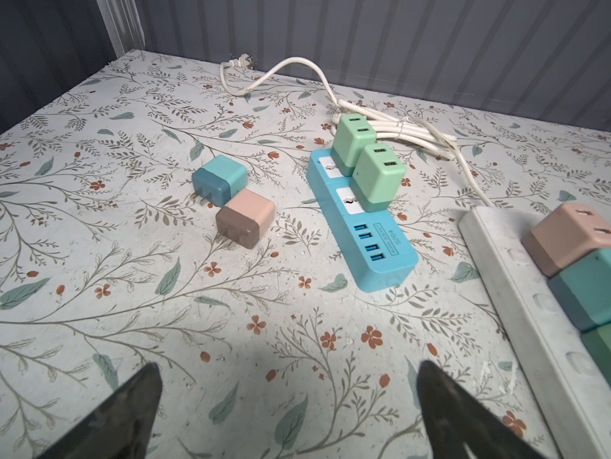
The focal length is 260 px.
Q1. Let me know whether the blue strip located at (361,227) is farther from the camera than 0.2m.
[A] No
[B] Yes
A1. [B]

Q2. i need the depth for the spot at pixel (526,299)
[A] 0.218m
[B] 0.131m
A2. [A]

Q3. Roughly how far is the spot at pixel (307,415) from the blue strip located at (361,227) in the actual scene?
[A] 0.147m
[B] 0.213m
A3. [A]

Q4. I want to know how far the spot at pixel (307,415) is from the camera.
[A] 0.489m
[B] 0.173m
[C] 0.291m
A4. [B]

